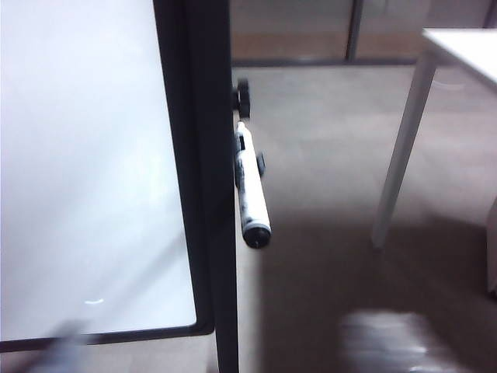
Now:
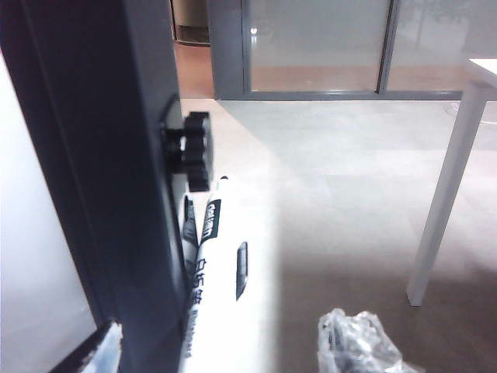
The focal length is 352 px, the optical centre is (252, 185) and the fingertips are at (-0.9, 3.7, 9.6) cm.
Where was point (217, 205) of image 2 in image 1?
[241, 139]
